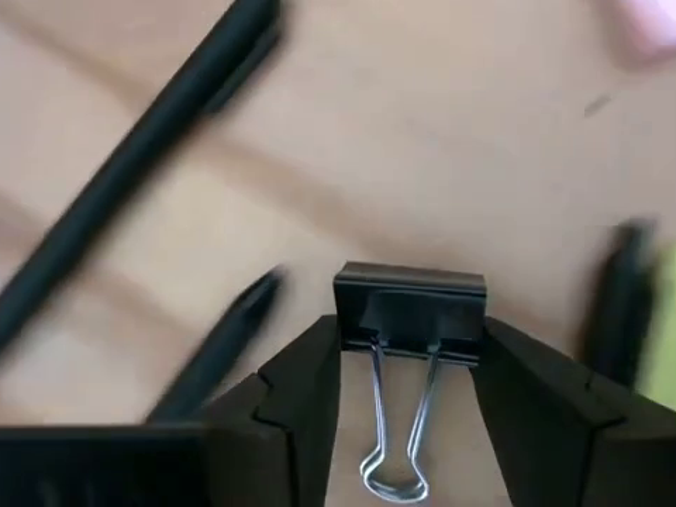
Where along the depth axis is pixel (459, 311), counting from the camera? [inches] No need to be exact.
Approximately 4 inches
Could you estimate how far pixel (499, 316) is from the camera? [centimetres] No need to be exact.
Approximately 10 centimetres
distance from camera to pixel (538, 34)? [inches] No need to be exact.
Approximately 4 inches
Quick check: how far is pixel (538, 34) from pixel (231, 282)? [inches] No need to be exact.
Approximately 4 inches
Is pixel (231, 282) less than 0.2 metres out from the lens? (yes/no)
Yes
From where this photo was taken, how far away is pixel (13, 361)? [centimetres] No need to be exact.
Approximately 10 centimetres
